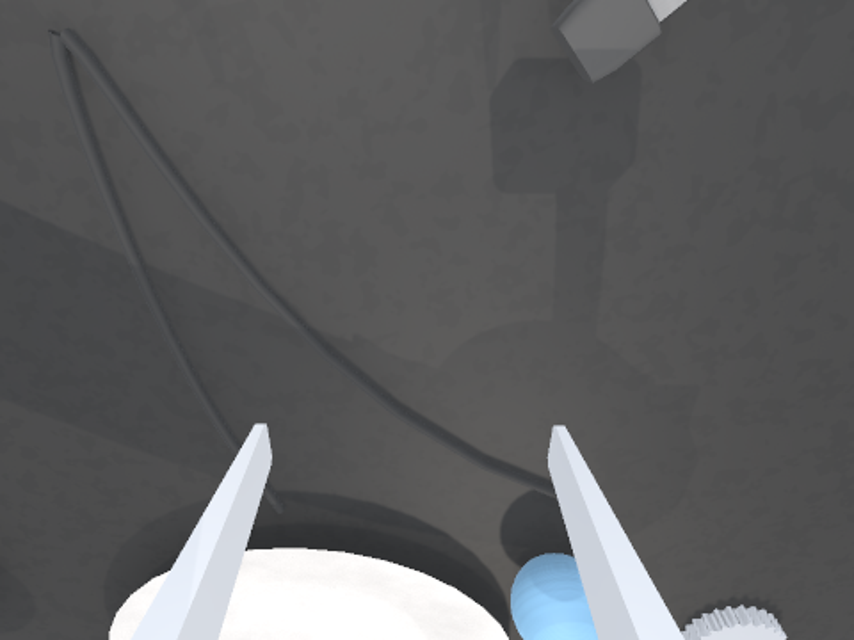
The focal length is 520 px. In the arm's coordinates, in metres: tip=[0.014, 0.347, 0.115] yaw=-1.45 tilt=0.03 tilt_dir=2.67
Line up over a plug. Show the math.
Plug: pixel (609, 32)
Where the gripper would land: (413, 310)
Error right in the picture ≈ 0.048 m
Error up in the picture ≈ 0.086 m
Picture right, in the arm's axes = (cos(yaw), sin(yaw)) = (cos(-1.45), sin(-1.45)) = (0.121, -0.993)
Picture up, in the arm's axes = (-sin(yaw), cos(yaw)) = (0.993, 0.121)
Move = error right × picture right + error up × picture up = 0.048 × (0.121, -0.993) + 0.086 × (0.993, 0.121) = (0.091, -0.037) m
Goal = tip + move = (0.014, 0.347) + (0.091, -0.037) = (0.105, 0.310) m
Length of the move = √(0.091² + (-0.037)²) = 0.098 m
Lined up already (within 0.02 m)? 0.098 ≥ 0.02, so no
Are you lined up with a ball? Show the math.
Ball: pixel (552, 600)
Where the gripper would land: (413, 310)
Error right in the picture ≈ 0.058 m
Error up in the picture ≈ -0.119 m
Picture right, in the arm's axes = (cos(yaw), sin(yaw)) = (cos(-1.45), sin(-1.45)) = (0.121, -0.993)
Picture up, in the arm's axes = (-sin(yaw), cos(yaw)) = (0.993, 0.121)
Move = error right × picture right + error up × picture up = 0.058 × (0.121, -0.993) + (-0.119) × (0.993, 0.121) = (-0.111, -0.072) m
Goal = tip + move = (0.014, 0.347) + (-0.111, -0.072) = (-0.097, 0.275) m
Length of the move = √((-0.111)² + (-0.072)²) = 0.132 m
Lined up (within 0.02 m)? 0.132 ≥ 0.02, so no
